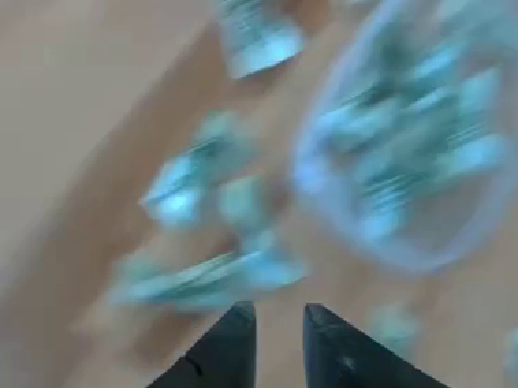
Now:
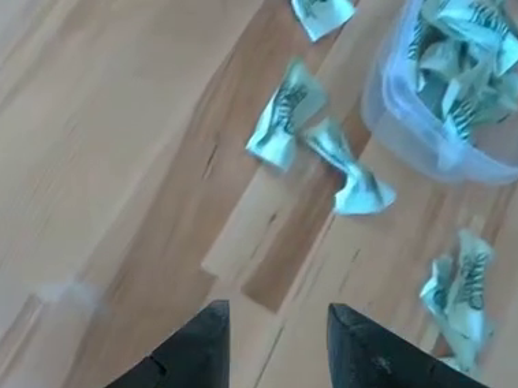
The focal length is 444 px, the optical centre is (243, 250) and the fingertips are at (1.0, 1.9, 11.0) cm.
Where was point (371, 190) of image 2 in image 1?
[281, 261]
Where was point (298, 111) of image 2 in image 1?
[212, 164]
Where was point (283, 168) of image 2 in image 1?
[179, 230]
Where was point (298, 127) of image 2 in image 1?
[212, 181]
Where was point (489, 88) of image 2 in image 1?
[423, 166]
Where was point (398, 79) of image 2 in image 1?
[313, 148]
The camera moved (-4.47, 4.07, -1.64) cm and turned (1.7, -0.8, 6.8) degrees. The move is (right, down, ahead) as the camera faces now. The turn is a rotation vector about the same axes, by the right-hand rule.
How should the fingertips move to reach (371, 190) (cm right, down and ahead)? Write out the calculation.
In image 1: (281, 261)
Lens distortion: small
Corrected for the turn = (281, 261) rotated by (-1.7, 0.8, -6.8) degrees = (289, 269)
Disparity in x = 289 - 371 = -82 px
Pixels from centre = 289 - 243 = 46 px
Depth = (focal length * move right - pixels from centre * move ahead) / disparity = (444 * (-4.47) - 46 * (-1.64)) / (-82) = (-1984.68 - (-75.44)) / (-82) = -1909.24 / (-82) = 23.3 cm
Right of the camera = (x - centre x) * depth / focal length = (371 - 243) * 23.3 / 444 = 6.7 cm
Down from the camera = (y - centre y) * depth / focal length = (190 - 250) * 23.3 / 444 = -3.1 cm
From the fingertips = (right, down, depth) - fingertips = (6.7, -3.1, 23.3) - (1.0, 1.9, 11.0) = (5.7, -5.0, 12.3) cm
Is that point where the fingertips would close? no
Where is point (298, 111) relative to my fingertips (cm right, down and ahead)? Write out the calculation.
In image 1: (212, 164)
Lens distortion: small
Corrected for the turn = (212, 164) rotated by (-1.7, 0.8, -6.8) degrees = (209, 182)
Disparity in x = 209 - 298 = -89 px
Pixels from centre = 209 - 243 = -34 px
Depth = (focal length * move right - pixels from centre * move ahead) / disparity = (444 * (-4.47) - (-34) * (-1.64)) / (-89) = (-1984.68 - 55.76) / (-89) = -2040.44 / (-89) = 22.9 cm
Right of the camera = (x - centre x) * depth / focal length = (298 - 243) * 22.9 / 444 = 2.8 cm
Down from the camera = (y - centre y) * depth / focal length = (111 - 250) * 22.9 / 444 = -7.2 cm
From the fingertips = (right, down, depth) - fingertips = (2.8, -7.2, 22.9) - (1.0, 1.9, 11.0) = (1.8, -9.1, 11.9) cm
Is that point where the fingertips would close? no
